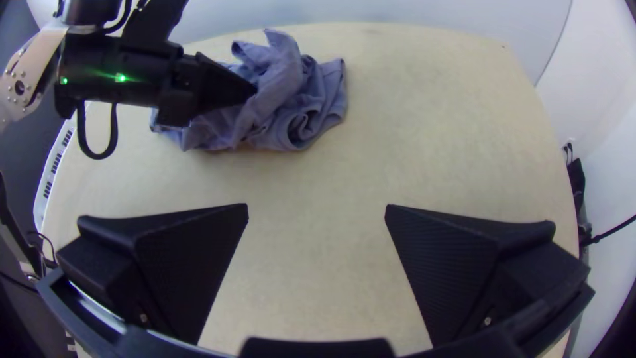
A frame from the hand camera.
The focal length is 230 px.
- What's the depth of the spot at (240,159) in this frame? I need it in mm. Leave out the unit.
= 264
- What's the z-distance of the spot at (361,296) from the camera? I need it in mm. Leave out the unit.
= 172
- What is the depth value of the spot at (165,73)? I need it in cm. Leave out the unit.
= 14.6
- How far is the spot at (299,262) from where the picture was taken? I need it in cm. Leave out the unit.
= 19.6
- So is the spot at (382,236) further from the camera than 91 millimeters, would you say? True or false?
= true
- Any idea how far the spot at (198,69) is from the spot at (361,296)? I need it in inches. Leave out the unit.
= 9.4
